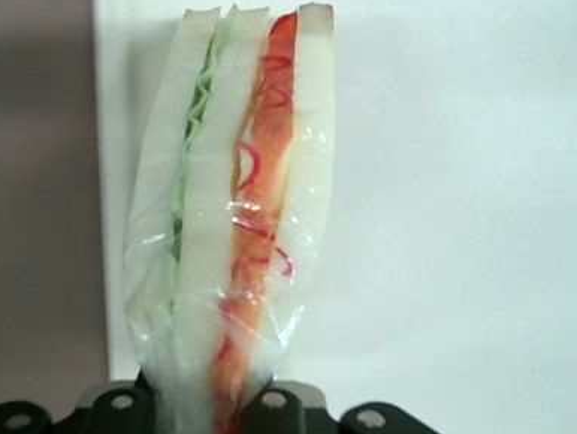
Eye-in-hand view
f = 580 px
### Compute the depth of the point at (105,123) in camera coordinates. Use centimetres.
22.7 centimetres

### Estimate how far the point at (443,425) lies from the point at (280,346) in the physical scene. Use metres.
0.212 metres

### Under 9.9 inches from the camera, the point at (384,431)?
Yes

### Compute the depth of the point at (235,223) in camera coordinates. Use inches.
5.0 inches

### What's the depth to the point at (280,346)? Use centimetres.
12.5 centimetres

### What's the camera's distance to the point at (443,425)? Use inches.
12.0 inches

